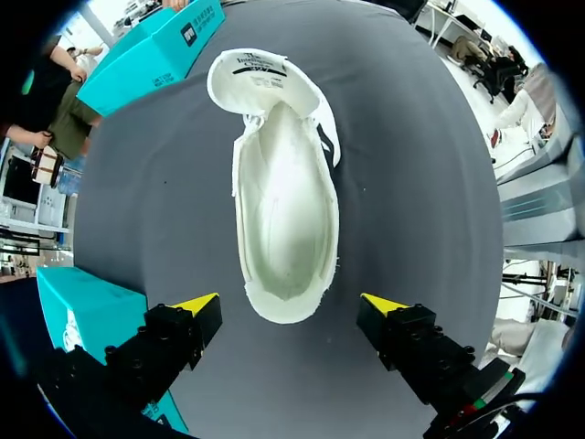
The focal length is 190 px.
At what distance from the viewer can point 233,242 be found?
0.738 ft

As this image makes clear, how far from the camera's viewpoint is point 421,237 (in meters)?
0.217

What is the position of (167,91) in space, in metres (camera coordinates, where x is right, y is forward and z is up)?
(-0.252, 0.263, 0.272)

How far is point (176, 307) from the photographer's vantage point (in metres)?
0.070

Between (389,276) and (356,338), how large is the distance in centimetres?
9.1

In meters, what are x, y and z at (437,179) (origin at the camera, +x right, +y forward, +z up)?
(0.221, 0.225, 0.067)

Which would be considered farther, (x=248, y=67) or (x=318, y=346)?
(x=318, y=346)

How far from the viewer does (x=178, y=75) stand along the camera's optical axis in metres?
0.249

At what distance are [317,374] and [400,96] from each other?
458 millimetres

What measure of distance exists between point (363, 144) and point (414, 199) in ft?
0.336

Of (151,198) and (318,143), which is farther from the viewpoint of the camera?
(151,198)

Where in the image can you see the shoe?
(283, 202)

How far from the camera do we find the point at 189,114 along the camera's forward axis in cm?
25.1

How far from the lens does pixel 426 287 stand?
0.209 metres

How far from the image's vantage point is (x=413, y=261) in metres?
0.214

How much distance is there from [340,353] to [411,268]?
145 millimetres

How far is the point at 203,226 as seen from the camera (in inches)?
9.00

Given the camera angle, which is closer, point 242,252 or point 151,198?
point 242,252
